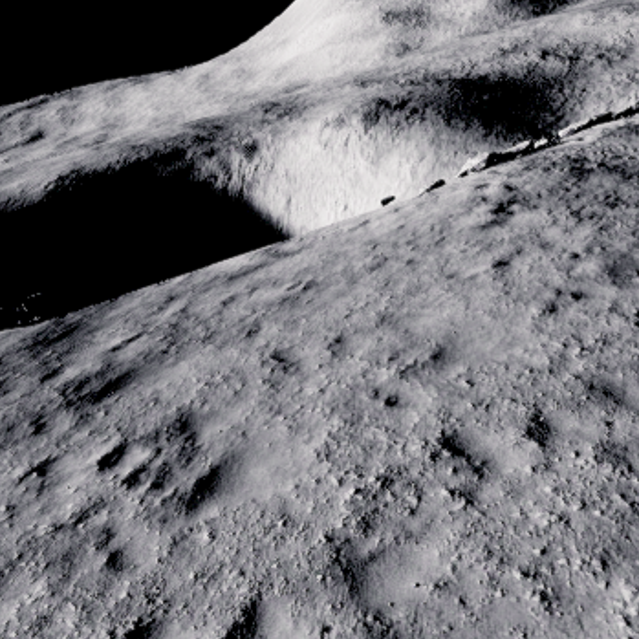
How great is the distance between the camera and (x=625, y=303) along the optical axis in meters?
9.49

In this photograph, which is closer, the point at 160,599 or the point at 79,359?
the point at 160,599

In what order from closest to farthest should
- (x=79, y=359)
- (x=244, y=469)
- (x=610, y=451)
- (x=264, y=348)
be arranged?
1. (x=610, y=451)
2. (x=244, y=469)
3. (x=264, y=348)
4. (x=79, y=359)

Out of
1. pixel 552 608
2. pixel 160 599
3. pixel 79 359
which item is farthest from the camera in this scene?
pixel 79 359

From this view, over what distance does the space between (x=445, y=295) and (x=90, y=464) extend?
22.6 ft

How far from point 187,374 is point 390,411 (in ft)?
13.4

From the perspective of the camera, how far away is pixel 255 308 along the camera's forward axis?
1265 centimetres

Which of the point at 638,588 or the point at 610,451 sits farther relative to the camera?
the point at 610,451

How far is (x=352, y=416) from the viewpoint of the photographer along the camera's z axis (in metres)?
7.96

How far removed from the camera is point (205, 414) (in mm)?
8810

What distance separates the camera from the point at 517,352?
28.6ft

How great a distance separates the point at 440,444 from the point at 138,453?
4.25 metres

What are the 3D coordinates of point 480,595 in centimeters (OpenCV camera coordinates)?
(142, 244, 485)

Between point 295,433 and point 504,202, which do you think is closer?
point 295,433

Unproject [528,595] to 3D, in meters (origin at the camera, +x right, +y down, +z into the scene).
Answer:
(1.80, 2.39, 4.76)

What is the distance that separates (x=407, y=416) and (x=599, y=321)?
3.60 metres

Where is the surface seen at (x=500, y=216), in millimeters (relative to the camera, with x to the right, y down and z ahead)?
(4441, -2384, 15100)

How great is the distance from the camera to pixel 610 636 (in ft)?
14.1

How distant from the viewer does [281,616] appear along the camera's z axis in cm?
503

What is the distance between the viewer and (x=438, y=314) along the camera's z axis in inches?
414

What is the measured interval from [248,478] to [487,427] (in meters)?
3.04

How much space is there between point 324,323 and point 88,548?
19.9ft

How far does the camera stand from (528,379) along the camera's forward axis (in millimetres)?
7961
